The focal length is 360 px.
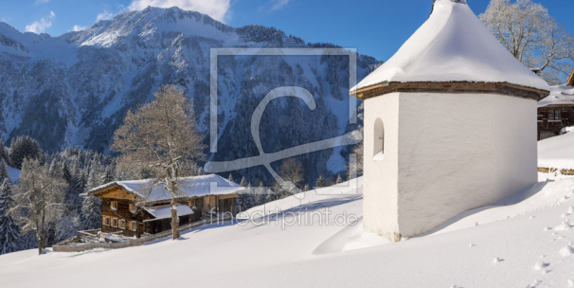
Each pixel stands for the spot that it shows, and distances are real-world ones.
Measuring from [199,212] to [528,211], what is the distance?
26.7 metres

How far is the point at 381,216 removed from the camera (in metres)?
9.21

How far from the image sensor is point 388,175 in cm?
883

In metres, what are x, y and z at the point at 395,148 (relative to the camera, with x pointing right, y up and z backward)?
(2.56, -0.10, -8.59)

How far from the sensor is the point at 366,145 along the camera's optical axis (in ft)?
32.6

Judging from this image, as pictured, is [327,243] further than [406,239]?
Yes

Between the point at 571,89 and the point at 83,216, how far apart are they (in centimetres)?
5766

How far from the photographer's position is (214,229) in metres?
20.4

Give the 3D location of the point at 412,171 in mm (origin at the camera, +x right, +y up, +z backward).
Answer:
(2933, -653, -8528)

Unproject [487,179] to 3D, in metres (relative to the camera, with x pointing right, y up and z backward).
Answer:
(4.75, -0.84, -8.68)

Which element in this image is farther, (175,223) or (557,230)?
(175,223)

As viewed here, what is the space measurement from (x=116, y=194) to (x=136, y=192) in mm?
7569

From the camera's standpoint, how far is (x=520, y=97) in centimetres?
924

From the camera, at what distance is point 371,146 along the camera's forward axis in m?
9.64

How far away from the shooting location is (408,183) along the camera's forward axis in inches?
335

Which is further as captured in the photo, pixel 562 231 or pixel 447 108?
pixel 447 108

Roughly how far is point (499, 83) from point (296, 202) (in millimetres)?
23113

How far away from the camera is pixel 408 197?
27.9ft

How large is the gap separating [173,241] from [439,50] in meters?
15.5

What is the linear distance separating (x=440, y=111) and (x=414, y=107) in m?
0.63

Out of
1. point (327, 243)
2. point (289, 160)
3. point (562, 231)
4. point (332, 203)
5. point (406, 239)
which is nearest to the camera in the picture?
point (562, 231)

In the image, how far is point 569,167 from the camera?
12.5 m

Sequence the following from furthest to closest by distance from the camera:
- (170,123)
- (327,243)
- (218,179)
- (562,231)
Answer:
(218,179) → (170,123) → (327,243) → (562,231)
